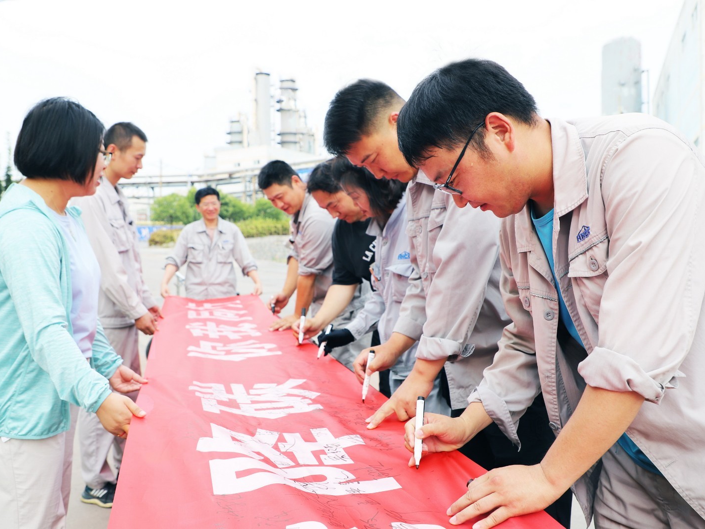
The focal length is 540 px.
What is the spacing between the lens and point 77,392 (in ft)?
4.32

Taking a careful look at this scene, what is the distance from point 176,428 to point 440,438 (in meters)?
0.72

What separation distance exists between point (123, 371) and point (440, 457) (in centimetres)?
118

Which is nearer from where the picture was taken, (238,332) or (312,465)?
(312,465)

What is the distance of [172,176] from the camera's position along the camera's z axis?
43963mm

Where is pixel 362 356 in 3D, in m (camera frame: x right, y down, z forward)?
(0.03, 0.31, 1.85)

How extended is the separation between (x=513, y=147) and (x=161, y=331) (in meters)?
2.51

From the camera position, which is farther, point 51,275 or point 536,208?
point 51,275

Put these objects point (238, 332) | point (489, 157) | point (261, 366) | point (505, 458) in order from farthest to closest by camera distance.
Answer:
1. point (238, 332)
2. point (261, 366)
3. point (505, 458)
4. point (489, 157)

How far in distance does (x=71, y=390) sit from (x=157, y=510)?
46 centimetres

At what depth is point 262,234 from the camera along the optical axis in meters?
19.5

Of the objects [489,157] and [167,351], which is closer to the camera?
[489,157]

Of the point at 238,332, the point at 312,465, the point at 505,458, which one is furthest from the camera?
the point at 238,332

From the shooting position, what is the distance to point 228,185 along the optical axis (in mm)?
40340

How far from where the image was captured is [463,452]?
1.71 meters

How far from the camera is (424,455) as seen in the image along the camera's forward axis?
129cm

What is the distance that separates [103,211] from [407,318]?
1880mm

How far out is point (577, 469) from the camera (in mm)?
896

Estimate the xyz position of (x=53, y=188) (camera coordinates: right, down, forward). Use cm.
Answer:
(-85, -22, 156)

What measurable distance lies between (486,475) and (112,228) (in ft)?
8.29

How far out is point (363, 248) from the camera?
266 cm

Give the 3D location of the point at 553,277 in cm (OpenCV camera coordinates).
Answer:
(41, 3, 111)

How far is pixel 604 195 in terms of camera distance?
3.08 ft
